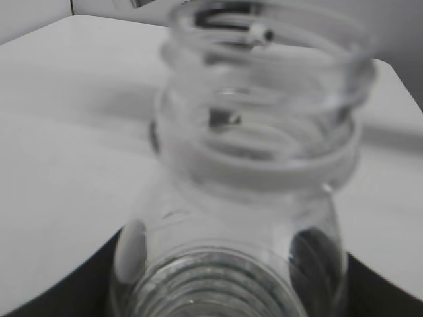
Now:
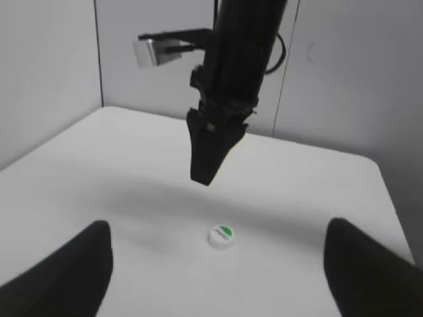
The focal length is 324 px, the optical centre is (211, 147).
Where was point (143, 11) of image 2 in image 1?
out of view
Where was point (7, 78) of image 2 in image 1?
out of view
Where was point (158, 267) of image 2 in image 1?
[140, 160]
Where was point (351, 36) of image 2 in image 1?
out of view
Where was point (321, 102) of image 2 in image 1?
out of view
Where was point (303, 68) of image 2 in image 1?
out of view
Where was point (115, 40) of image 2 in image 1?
out of view
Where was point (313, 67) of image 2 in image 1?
out of view
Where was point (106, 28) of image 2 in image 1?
out of view
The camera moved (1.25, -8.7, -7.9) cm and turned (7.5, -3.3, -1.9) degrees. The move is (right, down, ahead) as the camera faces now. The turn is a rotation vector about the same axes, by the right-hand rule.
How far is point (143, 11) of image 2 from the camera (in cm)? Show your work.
Same point in image 1: out of view, so can't triangulate
Depth ≈ 64.5 cm
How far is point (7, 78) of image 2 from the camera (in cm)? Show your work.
Same point in image 1: out of view, so can't triangulate
Depth ≈ 49.1 cm
